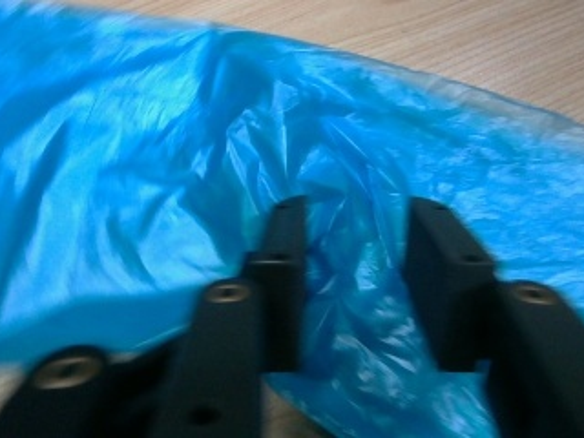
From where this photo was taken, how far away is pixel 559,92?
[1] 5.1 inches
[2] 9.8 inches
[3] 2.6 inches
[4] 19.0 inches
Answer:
[1] 5.1 inches
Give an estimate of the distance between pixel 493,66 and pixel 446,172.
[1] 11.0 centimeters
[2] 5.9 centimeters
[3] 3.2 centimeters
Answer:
[2] 5.9 centimeters
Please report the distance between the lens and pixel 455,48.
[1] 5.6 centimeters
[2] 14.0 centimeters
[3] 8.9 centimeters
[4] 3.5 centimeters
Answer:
[2] 14.0 centimeters
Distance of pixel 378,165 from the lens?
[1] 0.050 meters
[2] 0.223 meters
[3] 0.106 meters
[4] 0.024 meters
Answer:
[3] 0.106 meters
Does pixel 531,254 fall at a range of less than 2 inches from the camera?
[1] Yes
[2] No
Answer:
[2] No
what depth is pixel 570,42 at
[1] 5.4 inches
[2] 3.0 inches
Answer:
[1] 5.4 inches
